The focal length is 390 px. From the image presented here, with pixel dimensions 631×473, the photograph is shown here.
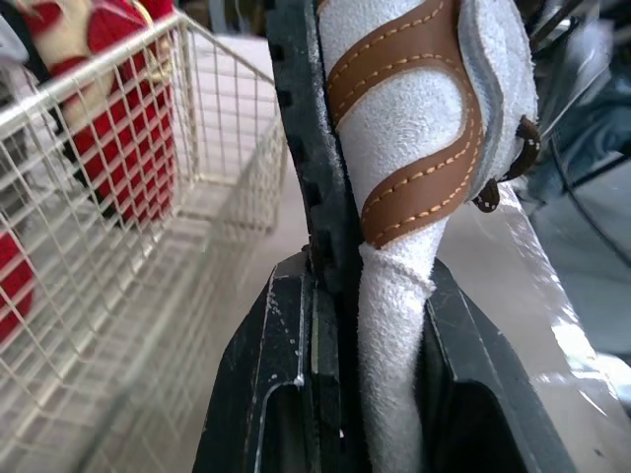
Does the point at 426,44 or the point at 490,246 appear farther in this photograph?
the point at 490,246

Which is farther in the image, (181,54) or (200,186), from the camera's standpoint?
(200,186)

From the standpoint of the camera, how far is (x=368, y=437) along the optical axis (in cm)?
6.1

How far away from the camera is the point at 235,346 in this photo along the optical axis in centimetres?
6.2

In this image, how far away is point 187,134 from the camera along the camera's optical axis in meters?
0.283

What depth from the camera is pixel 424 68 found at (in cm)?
6.5

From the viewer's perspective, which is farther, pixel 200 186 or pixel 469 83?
pixel 200 186

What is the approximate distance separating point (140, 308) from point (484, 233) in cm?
26.8

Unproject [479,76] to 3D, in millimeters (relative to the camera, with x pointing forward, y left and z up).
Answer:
(67, -28, 27)

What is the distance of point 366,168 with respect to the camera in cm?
6.7

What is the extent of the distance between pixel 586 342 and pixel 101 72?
12.50 inches

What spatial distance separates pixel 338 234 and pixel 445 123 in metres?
0.026

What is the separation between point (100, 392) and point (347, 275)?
0.184 meters

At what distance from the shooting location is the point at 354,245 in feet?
0.232

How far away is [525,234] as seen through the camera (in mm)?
329

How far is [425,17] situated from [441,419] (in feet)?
0.215

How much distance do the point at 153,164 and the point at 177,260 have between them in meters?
0.070

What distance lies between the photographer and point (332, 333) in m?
0.064

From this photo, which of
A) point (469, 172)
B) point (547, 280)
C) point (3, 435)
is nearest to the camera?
point (469, 172)

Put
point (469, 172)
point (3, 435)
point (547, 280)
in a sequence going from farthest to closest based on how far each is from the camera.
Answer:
point (547, 280), point (3, 435), point (469, 172)

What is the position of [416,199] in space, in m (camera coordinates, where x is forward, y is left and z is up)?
(0.062, -0.016, 0.005)

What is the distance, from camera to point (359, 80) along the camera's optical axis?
0.069 meters

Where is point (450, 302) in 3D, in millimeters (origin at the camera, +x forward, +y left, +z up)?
(66, -23, -12)
